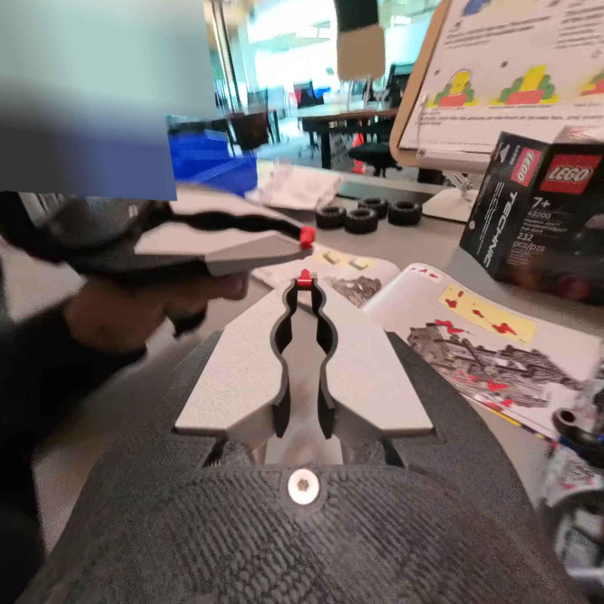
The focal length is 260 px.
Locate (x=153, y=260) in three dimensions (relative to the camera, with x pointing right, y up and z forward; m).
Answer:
(-0.082, 0.023, 0.144)

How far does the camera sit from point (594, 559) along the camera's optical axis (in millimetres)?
103

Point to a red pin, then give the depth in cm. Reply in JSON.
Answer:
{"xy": [303, 281], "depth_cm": 13.8}

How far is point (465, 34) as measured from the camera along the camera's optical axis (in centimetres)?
36.2

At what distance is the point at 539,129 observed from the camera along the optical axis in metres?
0.316

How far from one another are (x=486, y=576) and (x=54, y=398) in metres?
0.286

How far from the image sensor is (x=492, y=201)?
12.05 inches

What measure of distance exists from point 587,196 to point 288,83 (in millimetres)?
6239

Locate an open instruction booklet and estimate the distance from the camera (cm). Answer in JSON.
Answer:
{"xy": [464, 329], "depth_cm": 24.8}

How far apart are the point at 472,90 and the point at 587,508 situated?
1.524ft

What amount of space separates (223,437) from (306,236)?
12.1cm

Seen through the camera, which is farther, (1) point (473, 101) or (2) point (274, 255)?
(1) point (473, 101)

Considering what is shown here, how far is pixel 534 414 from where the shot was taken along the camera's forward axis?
0.183 metres

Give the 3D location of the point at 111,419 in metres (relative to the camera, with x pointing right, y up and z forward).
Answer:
(-0.159, -0.098, 0.217)

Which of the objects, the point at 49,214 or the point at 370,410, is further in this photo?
the point at 49,214

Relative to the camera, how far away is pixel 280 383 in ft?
0.243

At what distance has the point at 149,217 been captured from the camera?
6.83 inches

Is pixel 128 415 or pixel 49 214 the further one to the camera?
pixel 128 415

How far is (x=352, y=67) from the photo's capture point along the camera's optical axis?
1668 millimetres
